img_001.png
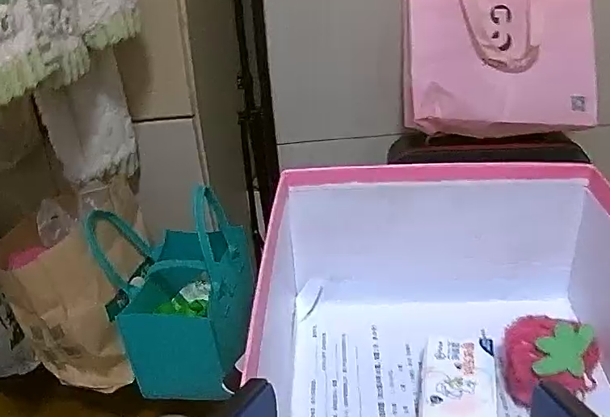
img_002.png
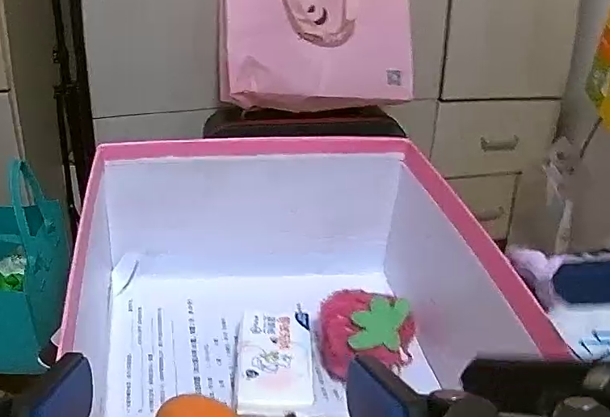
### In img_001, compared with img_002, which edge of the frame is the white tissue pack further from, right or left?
Left.

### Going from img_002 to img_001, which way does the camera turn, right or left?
Left.

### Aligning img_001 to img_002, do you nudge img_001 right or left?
Left.

